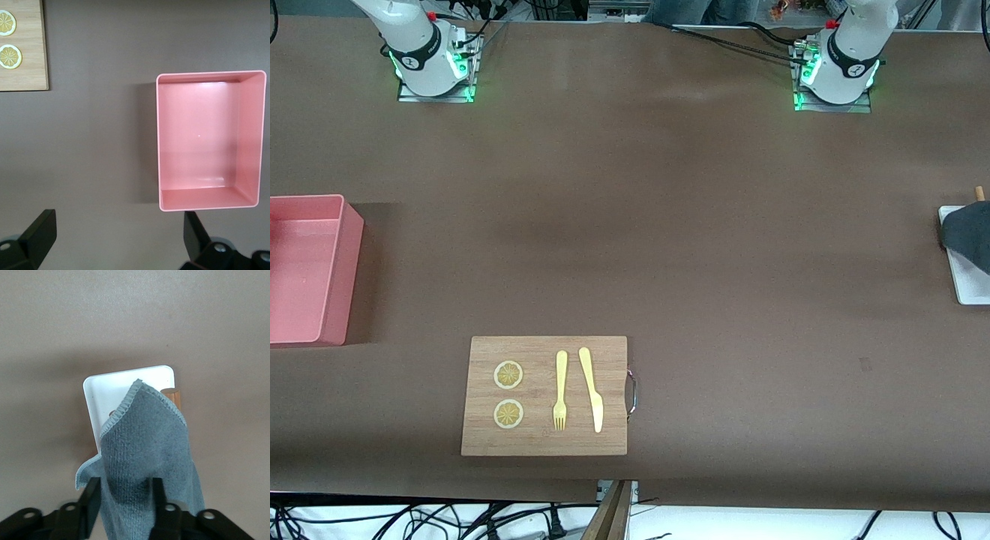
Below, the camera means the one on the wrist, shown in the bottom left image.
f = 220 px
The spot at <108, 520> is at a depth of 6.8 inches.
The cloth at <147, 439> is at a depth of 5.4 inches.
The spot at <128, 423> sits 5.2 inches from the camera.
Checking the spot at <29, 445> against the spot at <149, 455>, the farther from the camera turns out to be the spot at <29, 445>.
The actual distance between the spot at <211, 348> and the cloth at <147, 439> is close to 6.8 inches.
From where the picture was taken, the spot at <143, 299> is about 9.1 inches away.
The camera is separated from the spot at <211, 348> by 10.2 inches.
